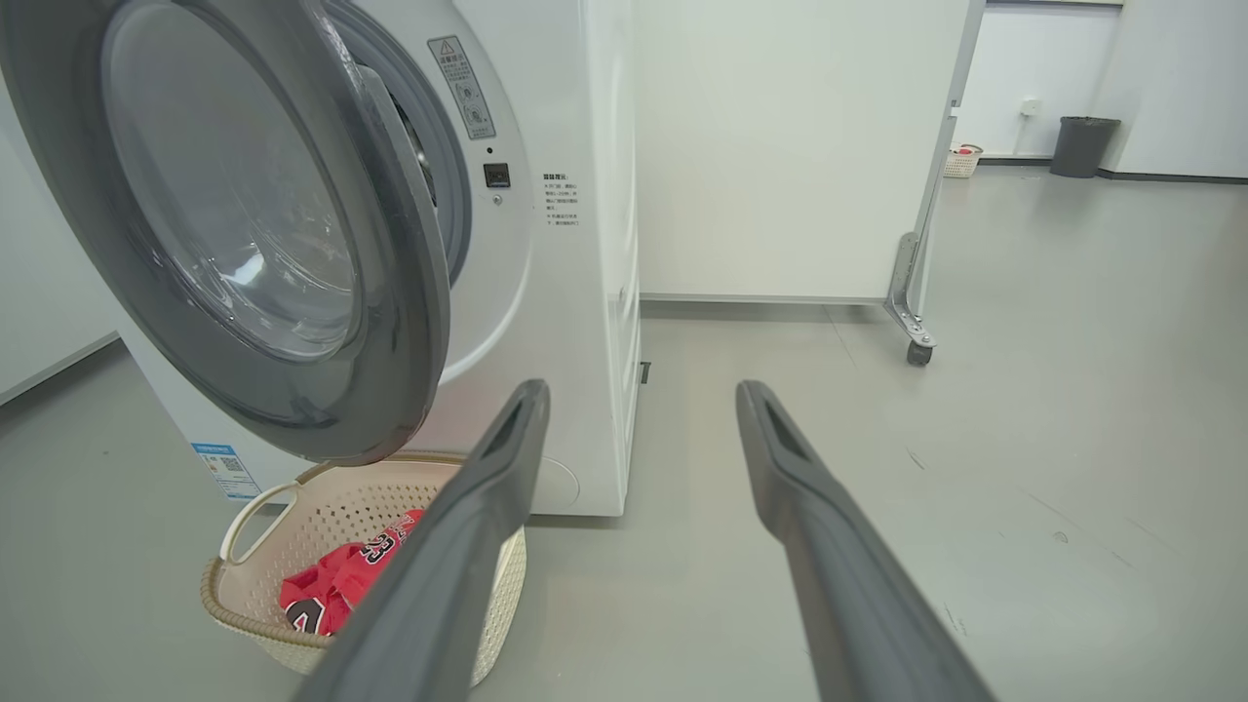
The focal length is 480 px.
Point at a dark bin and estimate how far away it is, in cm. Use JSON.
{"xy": [1082, 146], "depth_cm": 236.5}
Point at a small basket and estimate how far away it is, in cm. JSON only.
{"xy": [964, 161], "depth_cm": 240.8}
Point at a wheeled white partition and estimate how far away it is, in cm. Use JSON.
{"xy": [912, 322], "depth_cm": 100.2}
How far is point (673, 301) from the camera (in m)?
1.137
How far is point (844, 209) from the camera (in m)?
0.977
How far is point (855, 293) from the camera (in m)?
1.076
